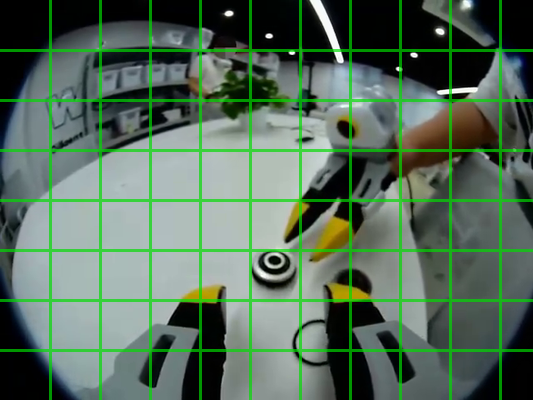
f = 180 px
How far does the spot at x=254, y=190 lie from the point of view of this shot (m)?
I'd estimate 0.313 m.
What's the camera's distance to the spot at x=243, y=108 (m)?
Close to 0.703 m.
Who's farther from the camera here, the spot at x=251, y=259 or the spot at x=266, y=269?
the spot at x=251, y=259
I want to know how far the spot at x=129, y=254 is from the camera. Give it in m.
About 0.165 m from the camera.
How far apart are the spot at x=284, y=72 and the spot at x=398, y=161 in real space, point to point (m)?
Looks like 5.725 m.
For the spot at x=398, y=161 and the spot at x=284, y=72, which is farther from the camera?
The spot at x=284, y=72 is deeper.
